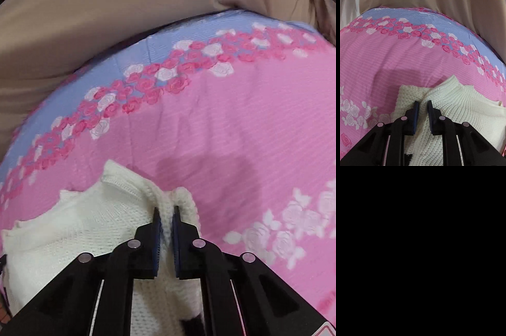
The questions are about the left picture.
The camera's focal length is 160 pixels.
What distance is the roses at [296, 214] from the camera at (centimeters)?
10.3 centimeters
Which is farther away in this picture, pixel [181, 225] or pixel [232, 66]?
pixel [232, 66]
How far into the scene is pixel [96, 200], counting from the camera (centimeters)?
14.8 centimeters
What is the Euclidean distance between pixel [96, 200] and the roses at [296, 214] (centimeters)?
19.4 centimeters
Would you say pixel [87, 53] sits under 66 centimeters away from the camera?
yes
